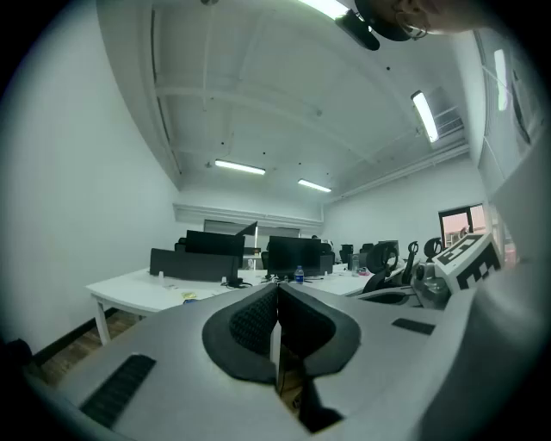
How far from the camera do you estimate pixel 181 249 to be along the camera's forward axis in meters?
2.731

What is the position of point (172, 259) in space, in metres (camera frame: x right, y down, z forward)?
(-0.924, 0.354, 0.945)

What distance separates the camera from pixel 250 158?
3.459m

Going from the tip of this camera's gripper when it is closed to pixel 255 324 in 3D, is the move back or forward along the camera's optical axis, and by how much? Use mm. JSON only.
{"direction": "back", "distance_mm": 37}

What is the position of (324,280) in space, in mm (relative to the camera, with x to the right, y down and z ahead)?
(514, 659, 1293)

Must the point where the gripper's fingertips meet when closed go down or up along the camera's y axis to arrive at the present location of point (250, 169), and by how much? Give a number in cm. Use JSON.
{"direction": "up", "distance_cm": 127.9}

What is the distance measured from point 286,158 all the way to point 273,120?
1221 mm

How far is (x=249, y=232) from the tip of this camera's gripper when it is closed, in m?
1.065

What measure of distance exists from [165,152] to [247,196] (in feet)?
8.859

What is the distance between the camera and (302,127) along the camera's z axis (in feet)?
8.054

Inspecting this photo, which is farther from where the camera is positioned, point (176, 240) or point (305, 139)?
point (176, 240)

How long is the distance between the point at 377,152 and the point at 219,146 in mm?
4185

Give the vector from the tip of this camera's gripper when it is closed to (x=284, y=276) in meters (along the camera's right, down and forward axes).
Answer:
(0.073, 0.537, 1.188)

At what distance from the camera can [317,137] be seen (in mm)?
2656

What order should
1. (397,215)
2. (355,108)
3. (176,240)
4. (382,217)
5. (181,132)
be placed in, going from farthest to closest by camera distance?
(176,240), (382,217), (397,215), (181,132), (355,108)

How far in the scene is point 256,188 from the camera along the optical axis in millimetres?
4410

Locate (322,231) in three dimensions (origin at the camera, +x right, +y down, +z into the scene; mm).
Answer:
(1826, 457, 5026)

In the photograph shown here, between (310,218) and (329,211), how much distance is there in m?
0.805

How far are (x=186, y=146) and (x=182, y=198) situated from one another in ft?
5.264

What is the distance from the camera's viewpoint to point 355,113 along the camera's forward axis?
189.3 centimetres

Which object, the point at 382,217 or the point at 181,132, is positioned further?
the point at 382,217

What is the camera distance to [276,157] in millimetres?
3402

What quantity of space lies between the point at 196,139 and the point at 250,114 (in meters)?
1.560

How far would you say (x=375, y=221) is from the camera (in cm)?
326.8

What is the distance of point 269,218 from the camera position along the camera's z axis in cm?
431.3

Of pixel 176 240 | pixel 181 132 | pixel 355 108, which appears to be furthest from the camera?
pixel 176 240

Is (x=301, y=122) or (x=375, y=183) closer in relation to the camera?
(x=301, y=122)
